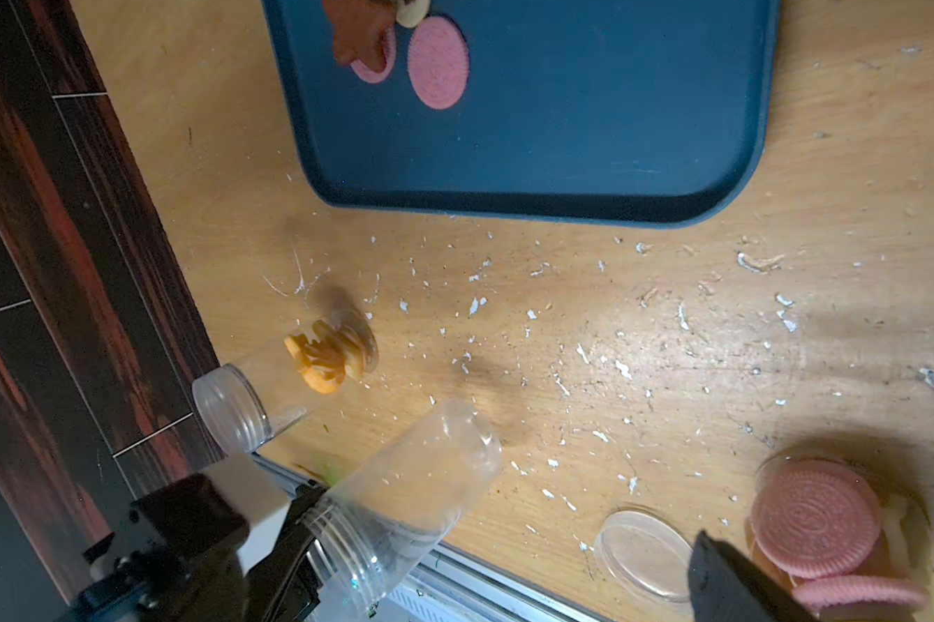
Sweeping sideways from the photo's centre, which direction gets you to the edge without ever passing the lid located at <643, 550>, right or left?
left

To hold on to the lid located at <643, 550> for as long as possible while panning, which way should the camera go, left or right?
right

